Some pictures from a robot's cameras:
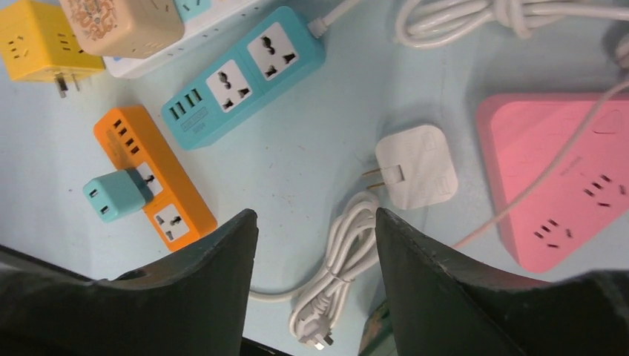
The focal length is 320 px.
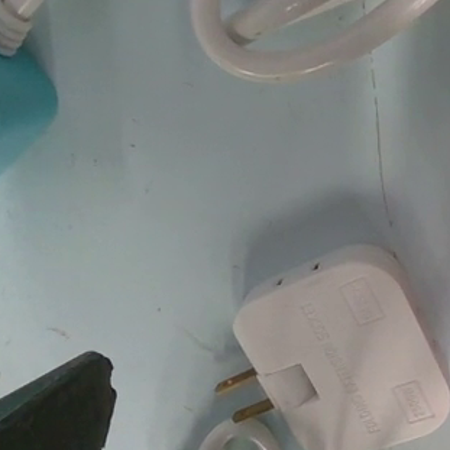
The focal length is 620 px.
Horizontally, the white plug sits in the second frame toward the right.
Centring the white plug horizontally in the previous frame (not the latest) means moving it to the left.
